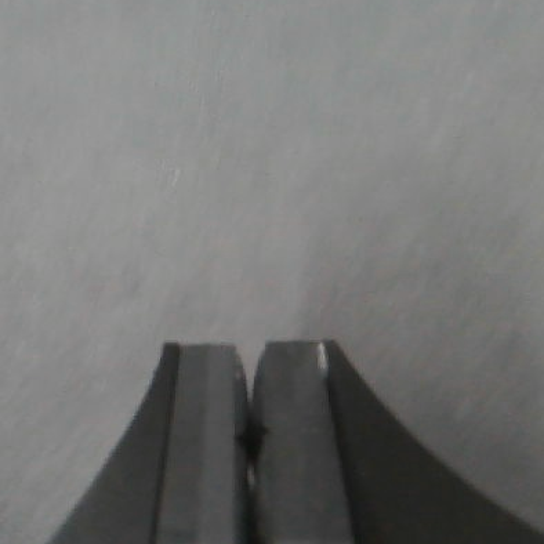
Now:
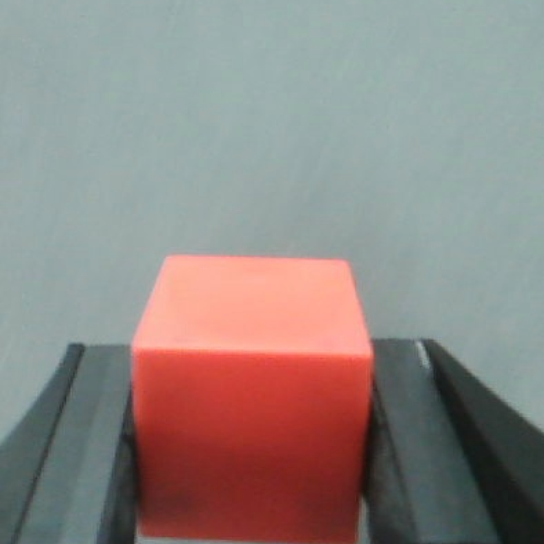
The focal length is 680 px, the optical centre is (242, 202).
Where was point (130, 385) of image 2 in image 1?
moved
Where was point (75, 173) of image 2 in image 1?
[244, 0]
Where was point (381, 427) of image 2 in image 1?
on the gripper
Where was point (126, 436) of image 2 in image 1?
on the gripper
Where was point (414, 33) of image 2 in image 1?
out of view
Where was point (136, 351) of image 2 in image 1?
moved
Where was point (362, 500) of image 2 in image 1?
on the gripper
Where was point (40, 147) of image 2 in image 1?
out of view
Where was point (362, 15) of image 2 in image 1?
out of view
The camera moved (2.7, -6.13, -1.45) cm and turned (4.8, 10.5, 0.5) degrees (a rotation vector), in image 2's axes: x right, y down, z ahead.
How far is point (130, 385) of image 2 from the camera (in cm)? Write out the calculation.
Same point in image 1: it moved, so can't triangulate
Depth by eye: about 9.9 cm
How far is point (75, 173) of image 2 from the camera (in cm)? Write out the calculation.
Same point in image 1: (244, 0)
Lens distortion: small
With the camera's turn undone = (244, 0) rotated by (-4.8, -10.5, -0.5) degrees = (118, 59)
Parallax in y = 59 - 173 = -114 px
Pixels from centre = 59 - 202 = -143 px
Depth = (focal length * move down - pixels from centre * move ahead) / parallax = (680 * (-6.13) - (-143) * (-1.45)) / (-114) = (-4168.4 - 207.35) / (-114) = -4375.75 / (-114) = 38.4 cm
